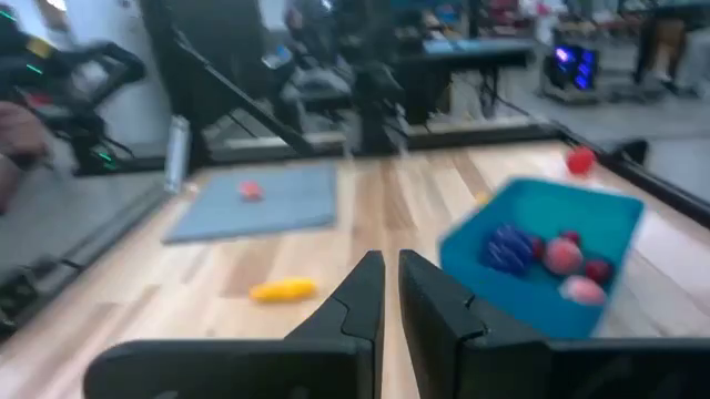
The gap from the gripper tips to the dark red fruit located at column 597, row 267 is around 31.2 centimeters.
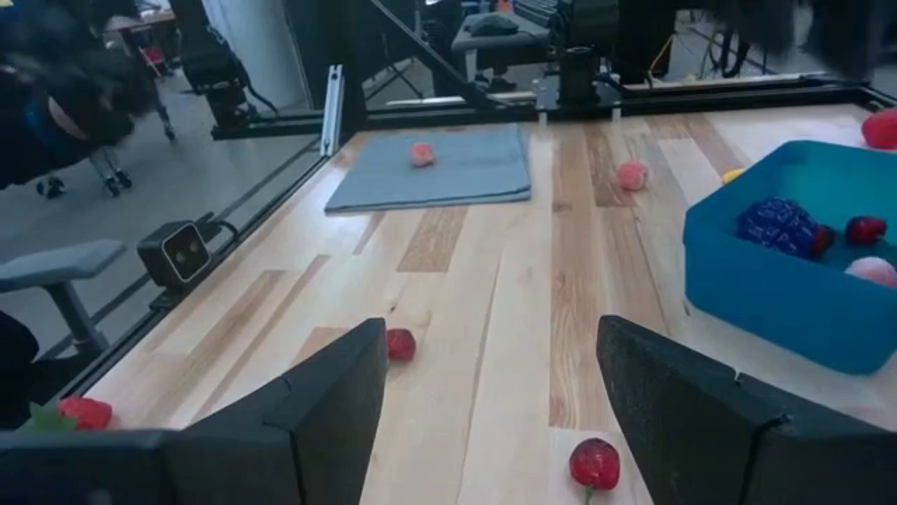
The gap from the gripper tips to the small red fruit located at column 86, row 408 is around 29.6 centimeters.
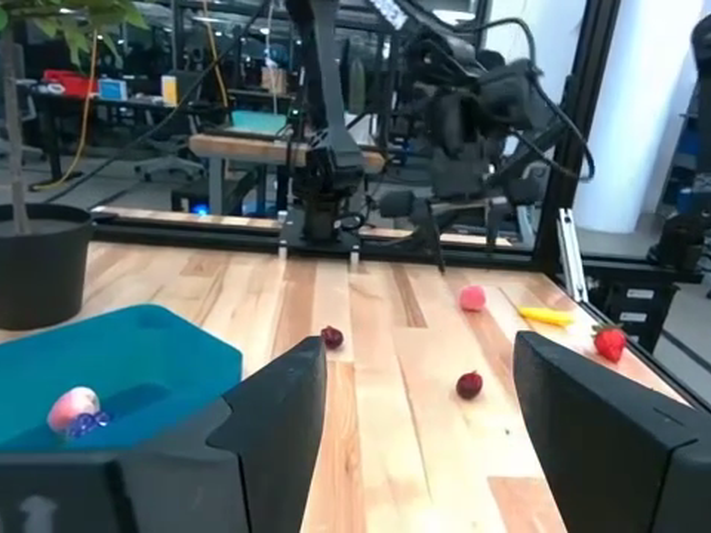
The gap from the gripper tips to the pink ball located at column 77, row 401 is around 31.3 centimeters.
